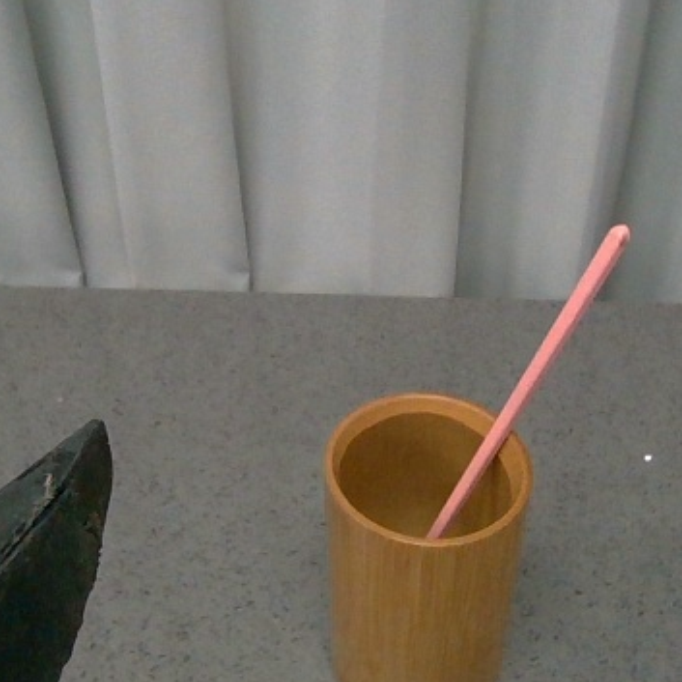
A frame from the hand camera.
Operator here: in the gripper camera, should I jog up or down to aim at the holder at pixel (424,567)? Tell me briefly.
I'd say down.
How much farther forward along the gripper's axis is the holder at pixel (424,567) than the fingertips? [cm] Tell me briefly.
11.3 centimeters forward.
How far is the holder at pixel (424,567) laterally from where the fingertips are? [cm] Tell me briefly.
Maybe 1.9 centimeters right.
